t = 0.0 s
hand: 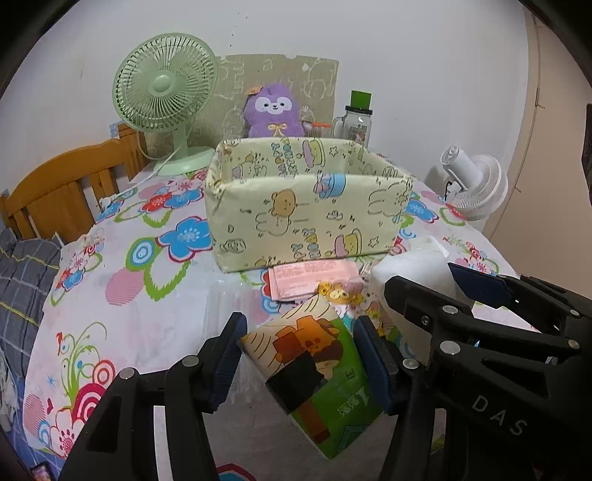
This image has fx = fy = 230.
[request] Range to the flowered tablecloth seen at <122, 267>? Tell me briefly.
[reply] Depth: 22.0 cm.
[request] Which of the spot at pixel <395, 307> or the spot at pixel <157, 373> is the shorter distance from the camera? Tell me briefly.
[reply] Pretty sure it's the spot at pixel <157, 373>.
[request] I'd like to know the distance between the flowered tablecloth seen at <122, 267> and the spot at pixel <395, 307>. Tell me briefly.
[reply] Straight line: 29.1 cm.
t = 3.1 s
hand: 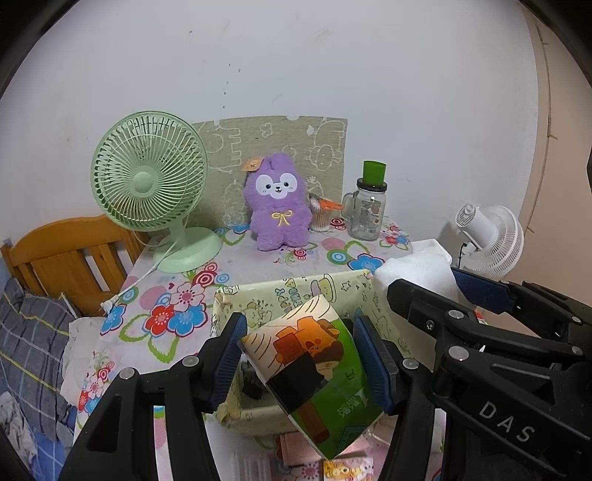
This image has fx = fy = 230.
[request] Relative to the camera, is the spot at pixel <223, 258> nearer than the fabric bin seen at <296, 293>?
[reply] No.
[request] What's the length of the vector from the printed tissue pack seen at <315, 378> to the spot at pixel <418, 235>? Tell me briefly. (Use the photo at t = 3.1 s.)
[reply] About 80.3 cm, straight-line.
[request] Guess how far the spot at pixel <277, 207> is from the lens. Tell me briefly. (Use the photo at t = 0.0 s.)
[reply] It's 17.8 cm away.
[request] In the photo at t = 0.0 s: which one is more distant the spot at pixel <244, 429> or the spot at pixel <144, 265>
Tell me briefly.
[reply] Farther: the spot at pixel <144, 265>
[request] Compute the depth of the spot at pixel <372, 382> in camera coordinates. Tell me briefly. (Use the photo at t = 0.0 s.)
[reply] About 8.2 cm.
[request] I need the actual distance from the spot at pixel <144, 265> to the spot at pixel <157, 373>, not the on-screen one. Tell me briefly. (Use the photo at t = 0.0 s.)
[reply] Looks like 20.4 cm.
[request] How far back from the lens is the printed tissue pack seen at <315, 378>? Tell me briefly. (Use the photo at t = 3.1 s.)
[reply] The depth is 9.0 cm.
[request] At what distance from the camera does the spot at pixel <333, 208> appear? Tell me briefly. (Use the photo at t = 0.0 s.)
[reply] Depth: 19.6 cm.
